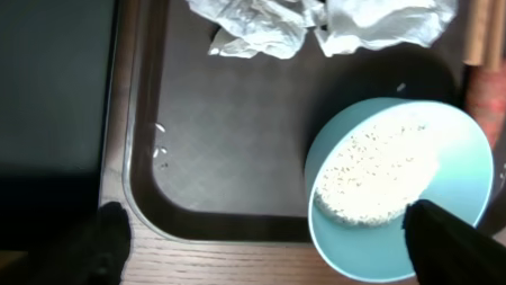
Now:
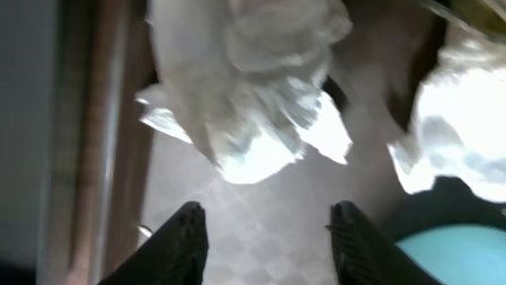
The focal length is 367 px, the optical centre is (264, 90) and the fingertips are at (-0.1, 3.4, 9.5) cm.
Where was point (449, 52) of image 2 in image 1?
out of view
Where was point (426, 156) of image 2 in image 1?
[335, 32]
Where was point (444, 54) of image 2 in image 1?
out of view
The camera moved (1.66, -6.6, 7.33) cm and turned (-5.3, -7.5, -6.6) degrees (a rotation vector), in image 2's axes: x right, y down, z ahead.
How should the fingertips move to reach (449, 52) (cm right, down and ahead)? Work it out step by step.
Match in image 1: out of view, so can't triangulate
Estimated depth: about 11.6 cm
Right of the camera = (x - centre x) * depth / focal length = (449 - 264) * 11.6 / 367 = 5.8 cm
Down from the camera = (y - centre y) * depth / focal length = (52 - 90) * 11.6 / 367 = -1.2 cm
Offset = (right, down, depth) - fingertips = (5.8, -1.2, 11.6) - (-0.1, 3.4, 9.5) = (5.9, -4.6, 2.1) cm
Between the fingers? no
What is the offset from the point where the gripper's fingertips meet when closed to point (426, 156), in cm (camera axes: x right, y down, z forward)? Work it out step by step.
Match in image 1: (335, 32)
Lens distortion: small
Without the rotation = (335, 32) rotated by (5.3, 7.5, 6.6) degrees = (397, 6)
Disparity in y = 6 - 156 = -150 px
Pixels from centre = 6 - 90 = -84 px
Depth = (focal length * move down - pixels from centre * move ahead) / disparity = (367 * (-6.6) - (-84) * 7.33) / (-150) = (-2422.2 - (-615.72)) / (-150) = -1806.48 / (-150) = 12.0 cm
Right of the camera = (x - centre x) * depth / focal length = (426 - 264) * 12.0 / 367 = 5.3 cm
Down from the camera = (y - centre y) * depth / focal length = (156 - 90) * 12.0 / 367 = 2.2 cm
Offset = (right, down, depth) - fingertips = (5.3, 2.2, 12.0) - (-0.1, 3.4, 9.5) = (5.4, -1.2, 2.5) cm
Between the fingers? no
